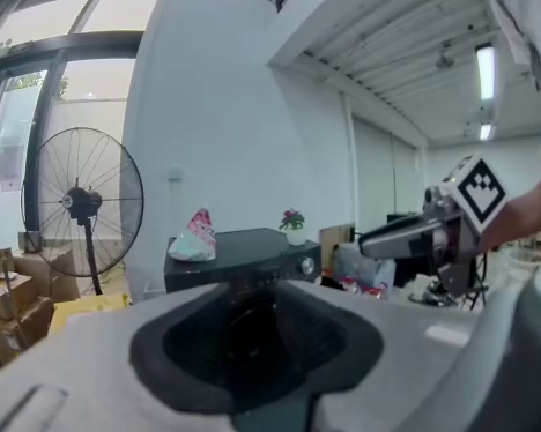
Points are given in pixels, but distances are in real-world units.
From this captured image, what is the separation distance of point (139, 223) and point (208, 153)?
2.268 feet

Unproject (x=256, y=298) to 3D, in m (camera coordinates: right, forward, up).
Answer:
(-0.043, 0.559, -0.277)

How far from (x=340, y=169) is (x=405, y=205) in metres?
2.627

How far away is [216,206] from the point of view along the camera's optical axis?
1212 millimetres

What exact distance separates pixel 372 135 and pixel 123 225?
340.0cm

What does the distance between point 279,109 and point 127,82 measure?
1.437 meters

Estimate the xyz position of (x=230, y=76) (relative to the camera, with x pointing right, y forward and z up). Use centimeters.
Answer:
(-30.0, 114.1, 114.6)

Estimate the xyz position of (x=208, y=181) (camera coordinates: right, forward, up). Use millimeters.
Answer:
(-436, 1162, 240)

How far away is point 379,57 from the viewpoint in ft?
4.417

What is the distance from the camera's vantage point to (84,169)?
595 mm

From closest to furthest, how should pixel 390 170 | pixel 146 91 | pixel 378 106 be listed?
pixel 146 91 → pixel 378 106 → pixel 390 170

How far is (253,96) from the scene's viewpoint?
1267mm

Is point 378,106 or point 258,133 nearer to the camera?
point 258,133

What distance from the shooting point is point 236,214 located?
4.247 feet

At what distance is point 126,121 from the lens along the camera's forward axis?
2.643ft

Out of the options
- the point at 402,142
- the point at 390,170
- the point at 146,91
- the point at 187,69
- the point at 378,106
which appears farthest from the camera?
the point at 402,142

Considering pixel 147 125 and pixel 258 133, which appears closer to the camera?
pixel 147 125

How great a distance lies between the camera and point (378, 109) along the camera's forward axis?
221.8 cm

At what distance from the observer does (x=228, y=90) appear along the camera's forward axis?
45.20 inches

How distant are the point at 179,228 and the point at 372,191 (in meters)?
2.680

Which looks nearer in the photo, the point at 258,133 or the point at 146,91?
the point at 146,91

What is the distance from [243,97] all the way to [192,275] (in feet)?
4.518

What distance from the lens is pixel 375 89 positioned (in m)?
2.016
